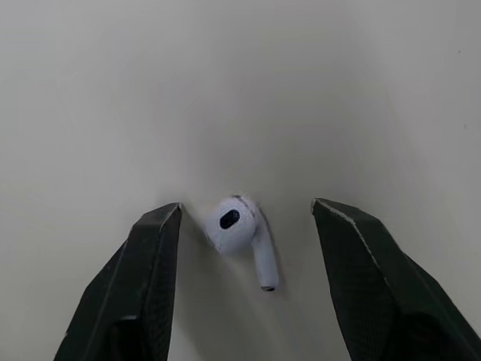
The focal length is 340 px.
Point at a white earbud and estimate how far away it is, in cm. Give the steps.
Position in the image: (236, 225)
Opposite edges: (215, 209), (275, 261)
Apparent size = √((275 - 215)² + (261 - 209)²) = 79 px
True size ≈ 2.4 cm
Distance from the camera = focal length × true size / apparent size = 340 × 2.4 / 79 = 10.3 cm
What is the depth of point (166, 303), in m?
0.079
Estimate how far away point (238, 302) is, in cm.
10.4
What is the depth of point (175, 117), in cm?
9.6
